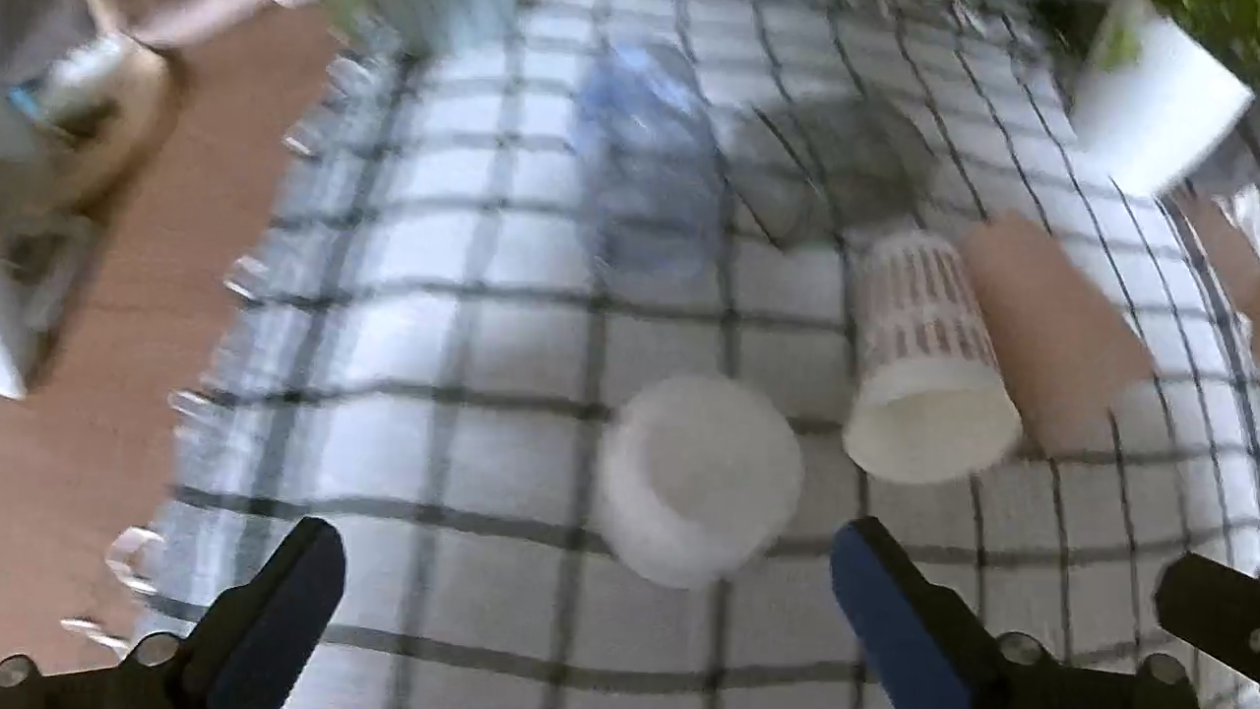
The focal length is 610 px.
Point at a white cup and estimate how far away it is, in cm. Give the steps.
Position in the image: (701, 464)
Edge pixels: (623, 408), (763, 549)
Size in pixels = sqrt((763 - 623)^2 + (549 - 408)^2) = 199 px
True size ≈ 6.2 cm
Distance = focal length * true size / size in pixels = 610 * 6.2 / 199 = 19.0 cm
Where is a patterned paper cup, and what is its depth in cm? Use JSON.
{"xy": [936, 415], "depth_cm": 20.4}
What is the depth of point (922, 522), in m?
0.224
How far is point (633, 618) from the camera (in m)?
0.211
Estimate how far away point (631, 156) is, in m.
0.238
